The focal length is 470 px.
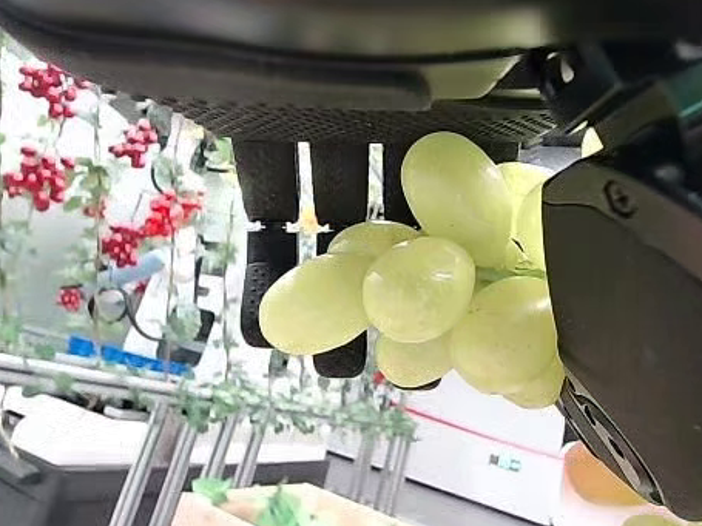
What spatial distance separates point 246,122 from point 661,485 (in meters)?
0.110

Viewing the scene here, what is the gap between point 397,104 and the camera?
64 millimetres

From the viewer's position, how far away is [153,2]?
0.054 meters

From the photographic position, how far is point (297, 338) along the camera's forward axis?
11.0 cm

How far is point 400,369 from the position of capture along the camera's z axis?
11.0 centimetres

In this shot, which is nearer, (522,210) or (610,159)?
(610,159)

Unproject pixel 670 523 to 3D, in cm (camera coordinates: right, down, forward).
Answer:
(8.9, 7.2, 12.6)

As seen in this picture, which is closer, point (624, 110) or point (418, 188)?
point (624, 110)

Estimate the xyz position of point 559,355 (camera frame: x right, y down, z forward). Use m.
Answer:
(0.041, 0.018, 0.091)

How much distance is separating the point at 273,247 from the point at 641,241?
113 millimetres

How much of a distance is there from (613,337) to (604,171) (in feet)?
0.088

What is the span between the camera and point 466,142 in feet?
0.339

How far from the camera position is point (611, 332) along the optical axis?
7.3 centimetres

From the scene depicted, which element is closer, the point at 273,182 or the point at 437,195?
the point at 437,195

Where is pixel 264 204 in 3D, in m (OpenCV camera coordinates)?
(-0.026, -0.018, 0.147)

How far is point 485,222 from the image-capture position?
0.335 ft

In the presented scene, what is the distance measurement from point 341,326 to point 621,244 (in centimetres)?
6.1

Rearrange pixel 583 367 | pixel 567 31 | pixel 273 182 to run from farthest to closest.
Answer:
pixel 273 182, pixel 583 367, pixel 567 31

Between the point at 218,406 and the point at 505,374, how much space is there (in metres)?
1.192

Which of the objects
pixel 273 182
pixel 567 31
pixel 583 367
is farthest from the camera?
pixel 273 182

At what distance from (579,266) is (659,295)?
0.014 metres

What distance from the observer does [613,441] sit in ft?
0.276

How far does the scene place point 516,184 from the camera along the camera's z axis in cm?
11.2
